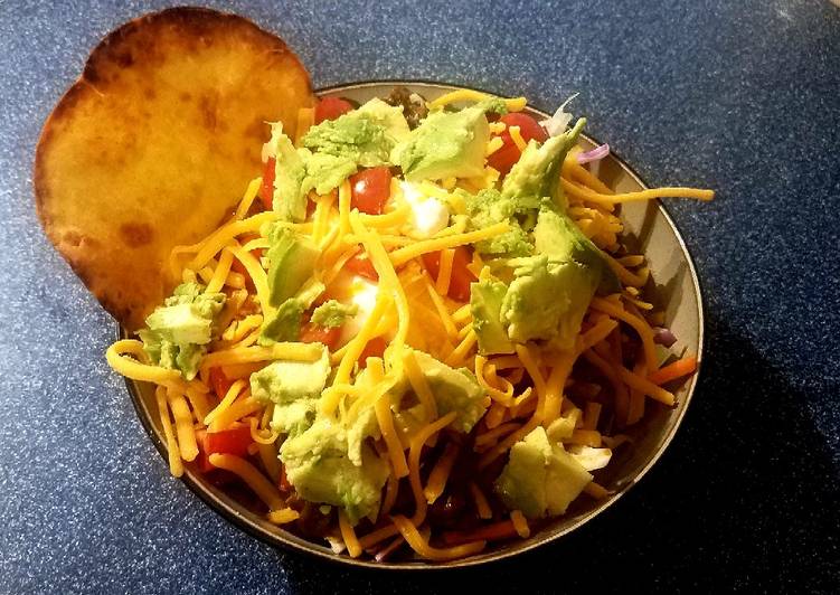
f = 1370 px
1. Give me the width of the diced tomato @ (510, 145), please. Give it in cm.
~1.9 centimetres
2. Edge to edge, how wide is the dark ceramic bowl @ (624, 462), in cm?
~14.9 centimetres
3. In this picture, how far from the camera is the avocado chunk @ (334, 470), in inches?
~14.1 inches
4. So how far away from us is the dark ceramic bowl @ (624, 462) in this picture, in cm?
~38.3 centimetres
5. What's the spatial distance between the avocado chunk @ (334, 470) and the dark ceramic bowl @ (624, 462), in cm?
~8.3 centimetres
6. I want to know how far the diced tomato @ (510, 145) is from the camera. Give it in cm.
~41.1 centimetres
